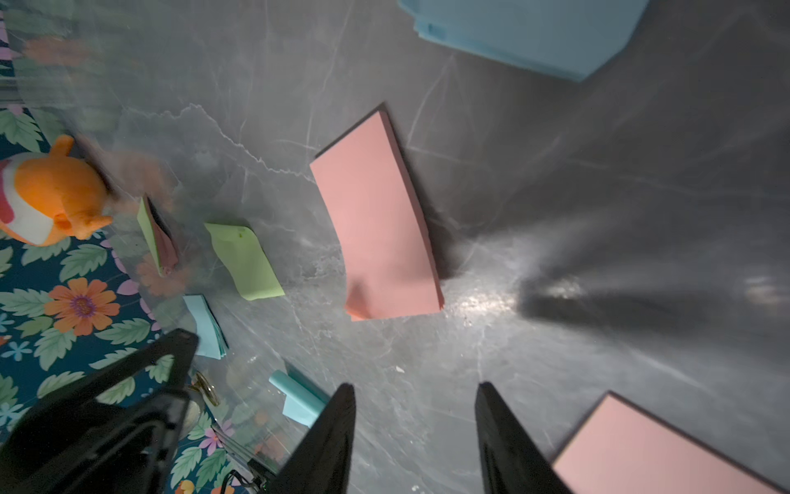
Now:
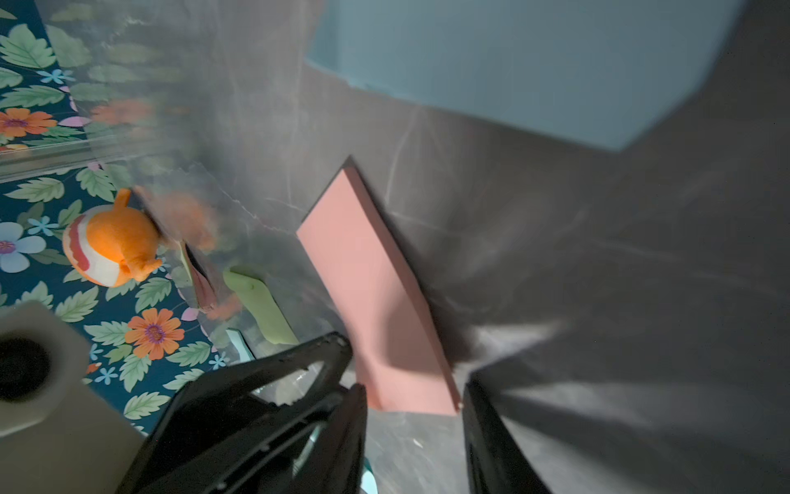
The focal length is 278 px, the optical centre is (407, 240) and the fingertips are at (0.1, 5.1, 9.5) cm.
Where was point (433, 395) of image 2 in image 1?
[422, 298]
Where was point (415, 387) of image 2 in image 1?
[406, 294]
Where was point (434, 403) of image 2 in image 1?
[421, 305]
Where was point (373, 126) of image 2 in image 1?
[409, 75]
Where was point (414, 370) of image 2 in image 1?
[408, 280]
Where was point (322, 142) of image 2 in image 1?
[355, 87]
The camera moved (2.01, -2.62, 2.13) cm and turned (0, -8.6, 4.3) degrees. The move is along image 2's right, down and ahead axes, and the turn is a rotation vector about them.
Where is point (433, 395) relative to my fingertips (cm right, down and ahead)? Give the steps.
Match in image 1: (422, 298)
Lens distortion: small
With the camera's turn undone = (422, 298) rotated by (0, 8.6, -4.3) degrees = (469, 296)
Parallax in y = 296 - 395 = -99 px
Pixels from centre = 296 - 240 = 56 px
Depth = (focal length · move down - pixels from centre · move ahead) / parallax = (278 · (-2.62) - 56 · 2.13) / (-99) = (-728.36 - 119.28) / (-99) = -847.64 / (-99) = 8.6 cm
Right of the camera ≈ 0.8 cm
Down from the camera ≈ 4.5 cm
Offset = (right, down, depth) - fingertips = (0.8, 4.5, 8.6) - (0.1, 5.1, 9.5) = (0.7, -0.6, -0.9) cm
Between the fingers? yes
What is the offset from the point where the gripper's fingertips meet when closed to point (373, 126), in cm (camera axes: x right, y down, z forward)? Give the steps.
Match in image 1: (409, 75)
Lens distortion: small
With the camera's turn undone = (409, 75) rotated by (0, 8.6, -4.3) degrees = (438, 72)
Parallax in x = 438 - 373 = 65 px
Pixels from centre = 438 - 407 = 31 px
Depth = (focal length · move right - pixels from centre · move ahead) / parallax = (278 · 2.01 - 31 · 2.13) / 65 = (558.78 - 66.03) / 65 = 492.75 / 65 = 7.6 cm
Right of the camera ≈ -0.9 cm
Down from the camera ≈ -2.9 cm
Offset = (right, down, depth) - fingertips = (-0.9, -2.9, 7.6) - (0.1, 5.1, 9.5) = (-1.0, -8.0, -1.9) cm
Between the fingers? no
